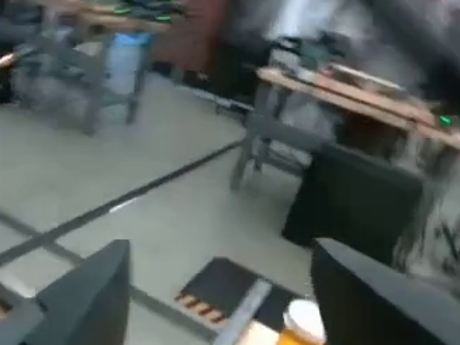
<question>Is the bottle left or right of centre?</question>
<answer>right</answer>
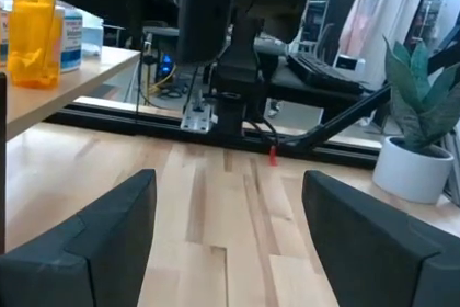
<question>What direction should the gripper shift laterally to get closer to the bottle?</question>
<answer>left</answer>
